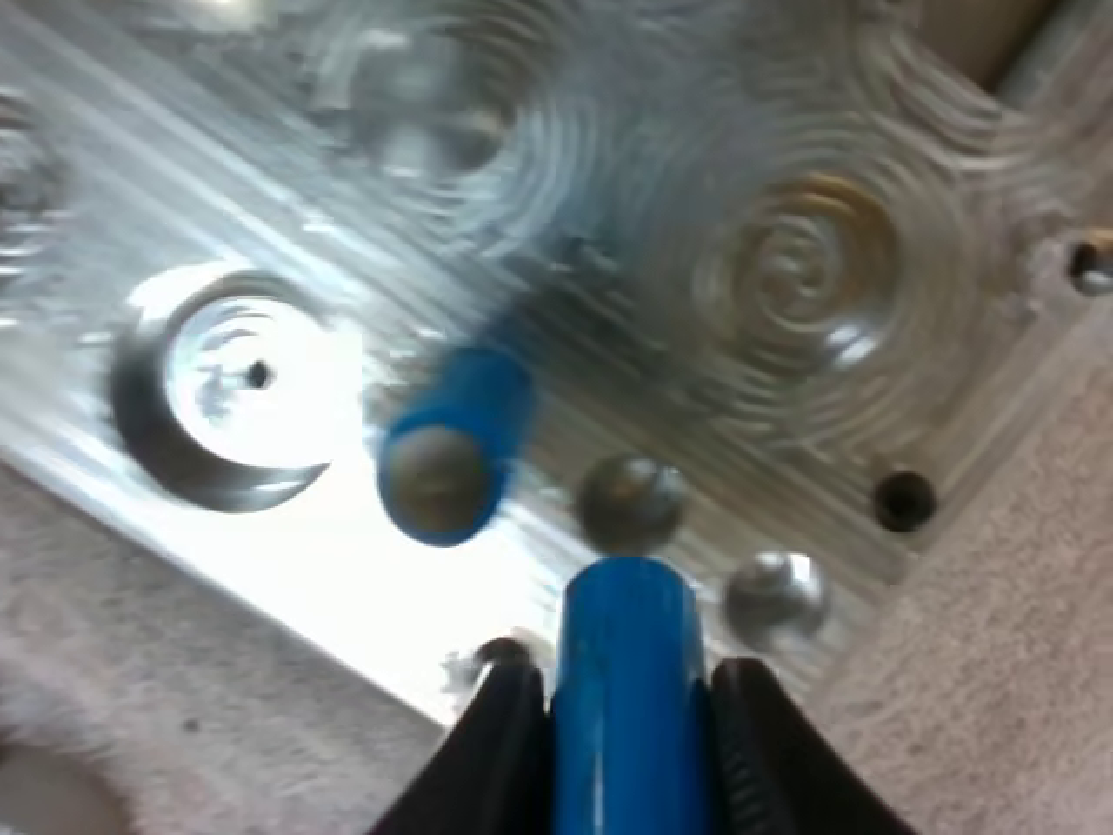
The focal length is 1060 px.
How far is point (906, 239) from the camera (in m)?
0.163
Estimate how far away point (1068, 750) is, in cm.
25.1
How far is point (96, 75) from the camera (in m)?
0.155
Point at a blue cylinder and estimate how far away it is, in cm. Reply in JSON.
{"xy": [480, 399], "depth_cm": 14.0}
